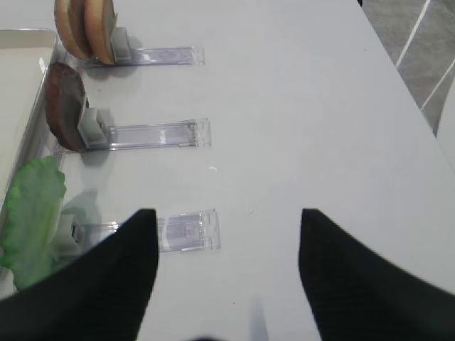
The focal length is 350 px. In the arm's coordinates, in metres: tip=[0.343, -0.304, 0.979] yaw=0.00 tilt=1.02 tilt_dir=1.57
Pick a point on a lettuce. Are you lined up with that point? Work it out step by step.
Lettuce: pixel (32, 214)
Where the gripper would land if lowered vertically: (225, 340)
Gap right in the picture ~ -0.145 m
Gap up in the picture ~ 0.071 m
Picture right, in the arm's axes = (cos(yaw), sin(yaw)) = (cos(0.00), sin(0.00)) = (1.000, 0.000)
Picture up, in the arm's axes = (-sin(yaw), cos(yaw)) = (0.000, 1.000)
Move = gap right * picture right + gap up * picture up = -0.145 * (1.000, 0.000) + 0.071 * (0.000, 1.000) = (-0.145, 0.071) m
New position = tip + move = (0.343, -0.304) + (-0.145, 0.071) = (0.198, -0.233) m
Distance to move = sqrt((-0.145)**2 + 0.071**2) = 0.161 m
Lined up (within 0.02 m)? 0.161 >= 0.02, so no
